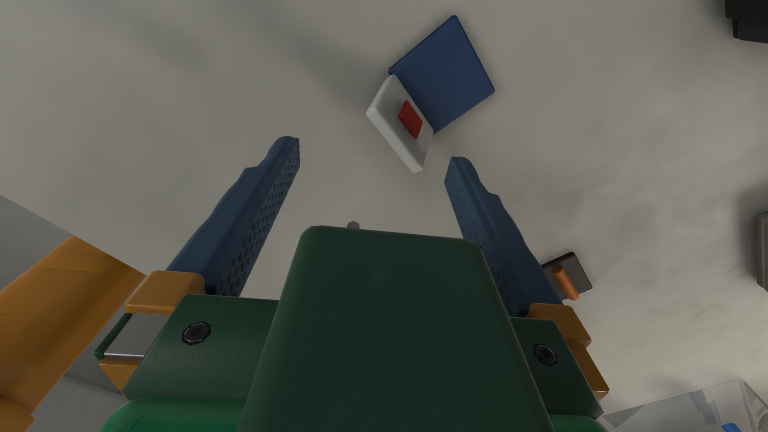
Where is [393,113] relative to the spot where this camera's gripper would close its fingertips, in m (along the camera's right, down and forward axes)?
(0.010, -0.027, 0.002)

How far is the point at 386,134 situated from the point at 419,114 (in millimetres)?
40

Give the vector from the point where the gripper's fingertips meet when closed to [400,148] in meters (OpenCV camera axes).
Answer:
(0.014, -0.008, 0.003)

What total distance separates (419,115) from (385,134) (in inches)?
1.56

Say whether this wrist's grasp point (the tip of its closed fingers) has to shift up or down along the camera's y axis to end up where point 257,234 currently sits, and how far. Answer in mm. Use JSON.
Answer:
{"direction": "down", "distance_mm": 37}

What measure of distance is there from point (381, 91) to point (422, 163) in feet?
0.153

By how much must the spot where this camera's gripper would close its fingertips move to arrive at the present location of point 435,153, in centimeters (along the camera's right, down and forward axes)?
(4.2, -1.5, 5.5)

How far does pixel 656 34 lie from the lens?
178 millimetres

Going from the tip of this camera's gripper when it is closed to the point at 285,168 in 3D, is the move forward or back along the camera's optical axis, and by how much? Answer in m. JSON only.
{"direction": "back", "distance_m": 0.032}

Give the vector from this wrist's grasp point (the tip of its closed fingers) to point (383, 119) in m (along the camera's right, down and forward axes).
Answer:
(0.005, -0.021, -0.007)

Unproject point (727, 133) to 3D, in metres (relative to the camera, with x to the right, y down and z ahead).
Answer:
(0.243, -0.058, 0.214)

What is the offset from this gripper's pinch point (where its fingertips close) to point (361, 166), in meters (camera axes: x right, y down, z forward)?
(-0.012, -0.007, 0.060)

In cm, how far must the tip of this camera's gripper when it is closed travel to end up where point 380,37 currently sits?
7.5

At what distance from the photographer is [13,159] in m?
0.220

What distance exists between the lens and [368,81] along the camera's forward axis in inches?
7.52

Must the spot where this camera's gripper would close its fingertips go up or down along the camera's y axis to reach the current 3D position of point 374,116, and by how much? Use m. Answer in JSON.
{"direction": "up", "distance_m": 0.022}

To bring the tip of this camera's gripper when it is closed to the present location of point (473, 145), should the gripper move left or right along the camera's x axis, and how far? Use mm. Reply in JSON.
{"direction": "right", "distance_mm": 69}

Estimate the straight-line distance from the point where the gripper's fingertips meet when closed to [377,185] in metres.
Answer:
0.070

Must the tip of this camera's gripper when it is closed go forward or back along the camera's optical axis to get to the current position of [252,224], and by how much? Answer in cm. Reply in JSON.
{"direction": "back", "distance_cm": 6.6}

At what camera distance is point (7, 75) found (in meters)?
0.187
